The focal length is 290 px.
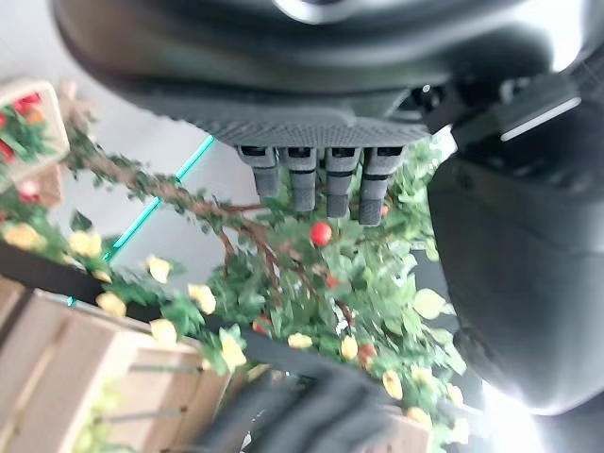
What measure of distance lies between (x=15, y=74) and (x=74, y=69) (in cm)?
25.4

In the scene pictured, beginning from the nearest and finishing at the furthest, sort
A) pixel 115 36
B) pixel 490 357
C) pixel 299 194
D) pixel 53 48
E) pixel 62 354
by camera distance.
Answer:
pixel 115 36, pixel 490 357, pixel 299 194, pixel 62 354, pixel 53 48

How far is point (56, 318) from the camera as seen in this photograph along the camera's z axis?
0.270 meters

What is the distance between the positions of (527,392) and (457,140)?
8.2 cm

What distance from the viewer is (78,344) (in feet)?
0.833

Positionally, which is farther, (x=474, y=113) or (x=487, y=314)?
(x=487, y=314)

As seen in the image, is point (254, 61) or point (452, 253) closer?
point (254, 61)

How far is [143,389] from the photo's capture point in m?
0.452

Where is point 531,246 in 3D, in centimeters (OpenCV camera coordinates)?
(4.7, 0.2, 6.2)

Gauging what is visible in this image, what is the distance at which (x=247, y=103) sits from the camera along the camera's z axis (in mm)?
55

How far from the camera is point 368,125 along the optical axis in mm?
68

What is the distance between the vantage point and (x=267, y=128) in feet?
0.231

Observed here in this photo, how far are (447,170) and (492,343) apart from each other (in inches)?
2.25

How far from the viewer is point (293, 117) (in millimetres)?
60

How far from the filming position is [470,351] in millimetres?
101

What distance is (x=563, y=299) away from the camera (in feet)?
0.214

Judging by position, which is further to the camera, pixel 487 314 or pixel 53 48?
pixel 53 48

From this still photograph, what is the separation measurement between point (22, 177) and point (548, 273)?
1346 millimetres

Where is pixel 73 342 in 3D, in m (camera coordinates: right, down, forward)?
(-0.215, 0.094, 0.255)

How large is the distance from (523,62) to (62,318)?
365mm

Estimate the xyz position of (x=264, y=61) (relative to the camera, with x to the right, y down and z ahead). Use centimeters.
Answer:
(-0.8, -2.8, 4.6)

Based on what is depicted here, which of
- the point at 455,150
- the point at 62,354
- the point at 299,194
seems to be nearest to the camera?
the point at 455,150

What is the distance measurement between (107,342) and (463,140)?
30.9 cm
